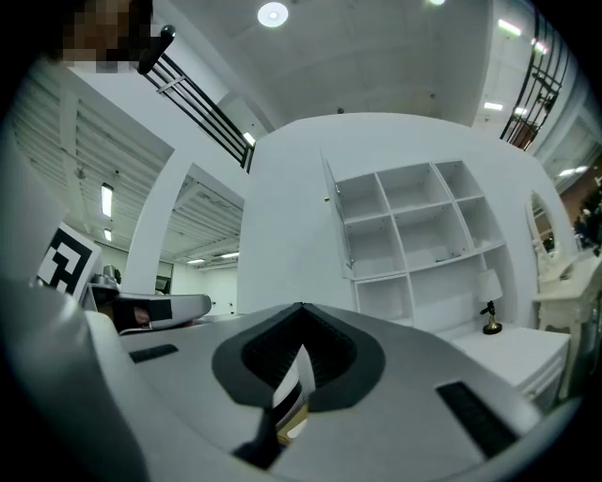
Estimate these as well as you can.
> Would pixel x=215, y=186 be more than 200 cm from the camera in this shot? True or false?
False.
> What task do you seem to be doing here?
It isn't clear, but the gripper seems to be facing a mostly empty white shelf unit, perhaps to put something in it or take something out.
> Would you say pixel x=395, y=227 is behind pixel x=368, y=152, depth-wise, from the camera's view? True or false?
False.
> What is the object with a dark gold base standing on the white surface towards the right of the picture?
It's a small table lamp with a white shade.
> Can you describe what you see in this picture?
A fisheye view from behind a grey gripper shows a bright white room with an open cubby shelf unit, a small lamp on a white surface, a white vanity on the right, and black railings higher up.
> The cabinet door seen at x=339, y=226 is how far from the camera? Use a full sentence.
The z-distance from the camera to the cabinet door seen at x=339, y=226 is 56.5 cm.
